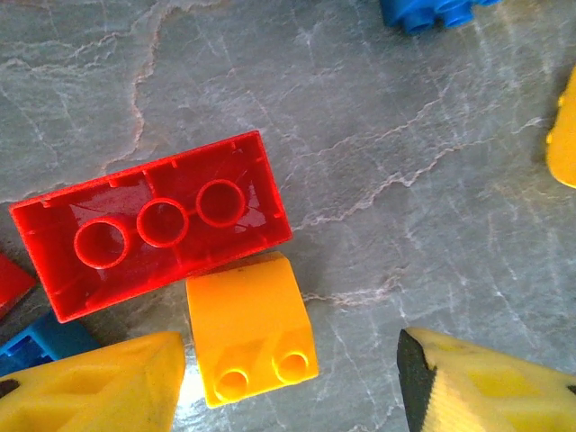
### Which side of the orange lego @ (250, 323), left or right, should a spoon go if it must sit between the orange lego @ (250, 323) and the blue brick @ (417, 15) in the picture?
right

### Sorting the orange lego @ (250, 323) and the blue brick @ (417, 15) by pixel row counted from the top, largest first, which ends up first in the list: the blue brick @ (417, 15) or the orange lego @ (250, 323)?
the orange lego

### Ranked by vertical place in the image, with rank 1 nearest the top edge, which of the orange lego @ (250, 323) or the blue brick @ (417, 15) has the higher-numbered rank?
the orange lego

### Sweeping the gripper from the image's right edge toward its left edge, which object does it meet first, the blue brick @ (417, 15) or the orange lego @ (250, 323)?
the blue brick

